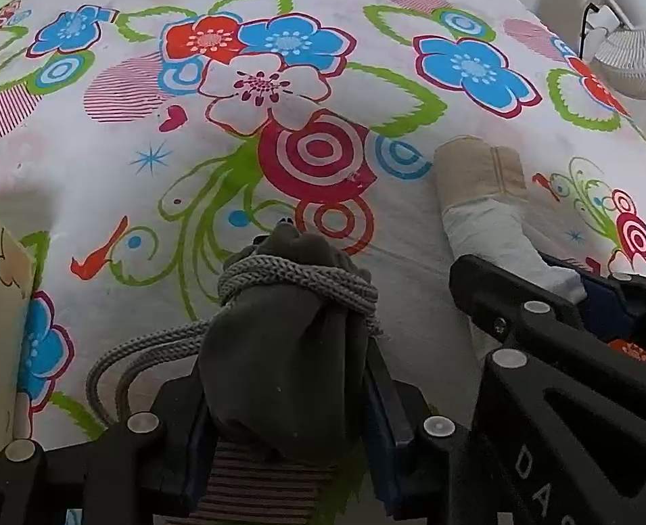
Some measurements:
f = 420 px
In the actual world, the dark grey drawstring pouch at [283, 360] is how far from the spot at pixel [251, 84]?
16.3cm
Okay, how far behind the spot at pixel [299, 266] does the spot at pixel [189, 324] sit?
3.9cm
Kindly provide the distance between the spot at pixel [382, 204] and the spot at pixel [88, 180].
12.8cm
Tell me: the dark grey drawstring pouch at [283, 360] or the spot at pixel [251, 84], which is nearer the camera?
the dark grey drawstring pouch at [283, 360]
